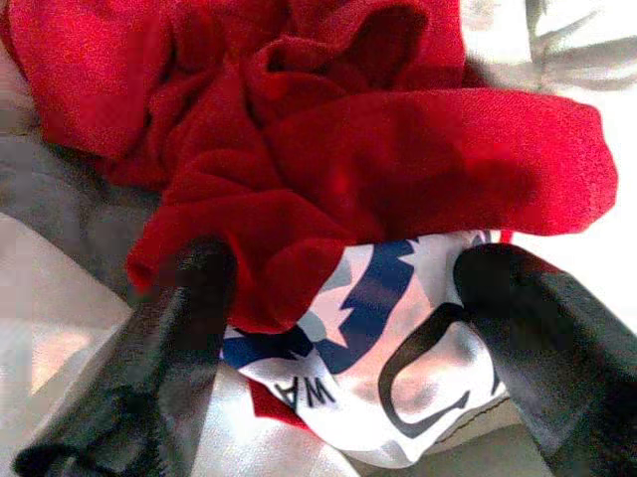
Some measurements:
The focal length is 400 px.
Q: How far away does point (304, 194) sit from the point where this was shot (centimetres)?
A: about 10.7 cm
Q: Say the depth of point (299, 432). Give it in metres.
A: about 0.124 m
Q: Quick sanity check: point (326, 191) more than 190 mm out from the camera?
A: no
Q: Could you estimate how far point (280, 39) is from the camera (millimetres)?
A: about 112 mm
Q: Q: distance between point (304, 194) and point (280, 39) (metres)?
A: about 0.044 m
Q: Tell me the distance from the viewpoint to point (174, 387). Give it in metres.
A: about 0.061 m
